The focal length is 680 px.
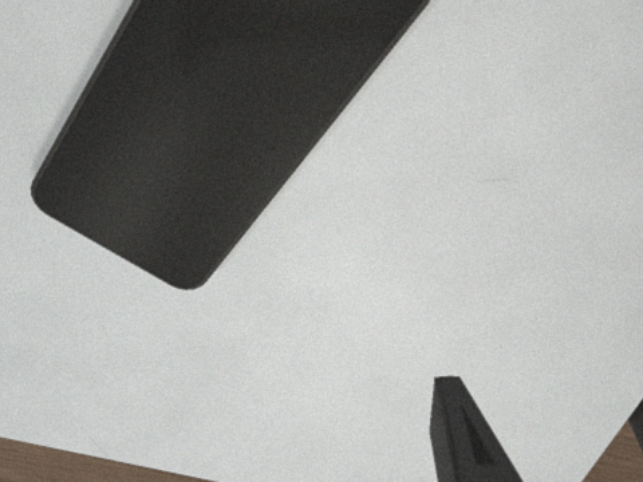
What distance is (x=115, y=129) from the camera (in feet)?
0.716

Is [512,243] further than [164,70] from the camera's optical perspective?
Yes

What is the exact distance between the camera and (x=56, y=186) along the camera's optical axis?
0.756 feet

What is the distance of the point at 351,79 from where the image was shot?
0.677 ft

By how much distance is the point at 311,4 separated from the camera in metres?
0.195

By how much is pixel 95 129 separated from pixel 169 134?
24 mm

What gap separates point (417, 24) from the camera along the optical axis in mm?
205

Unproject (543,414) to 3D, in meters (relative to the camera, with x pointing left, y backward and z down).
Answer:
(-0.094, -0.290, 0.074)

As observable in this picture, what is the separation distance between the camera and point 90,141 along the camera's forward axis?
0.724 ft

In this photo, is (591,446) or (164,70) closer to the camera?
(164,70)

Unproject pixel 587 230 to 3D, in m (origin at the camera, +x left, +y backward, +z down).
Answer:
(-0.094, -0.241, -0.004)

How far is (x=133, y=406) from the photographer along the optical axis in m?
0.297

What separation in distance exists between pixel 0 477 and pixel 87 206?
5.844 ft

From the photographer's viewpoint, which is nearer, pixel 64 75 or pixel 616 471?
pixel 64 75

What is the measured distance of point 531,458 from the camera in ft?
1.001

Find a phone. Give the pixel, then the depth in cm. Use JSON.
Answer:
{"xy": [206, 121], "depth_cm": 21.6}

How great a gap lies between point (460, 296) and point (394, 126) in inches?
2.93

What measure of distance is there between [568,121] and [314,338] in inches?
4.92
